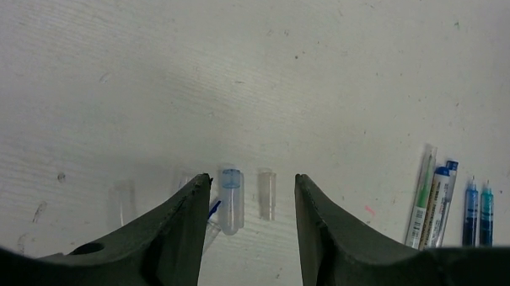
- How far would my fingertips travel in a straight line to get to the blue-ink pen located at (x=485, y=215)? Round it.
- My estimate: 0.27 m.
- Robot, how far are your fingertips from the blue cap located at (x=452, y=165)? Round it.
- Approximately 0.21 m.
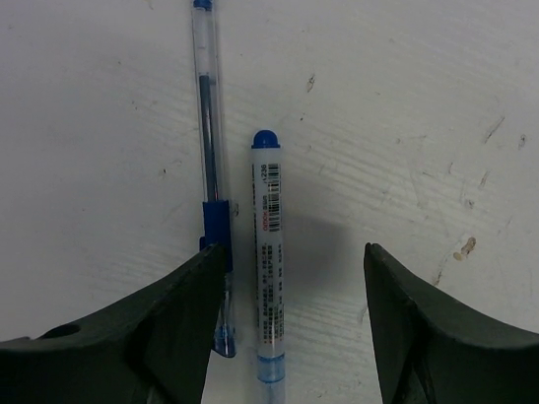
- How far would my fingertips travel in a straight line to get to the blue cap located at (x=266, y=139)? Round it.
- My estimate: 0.04 m.
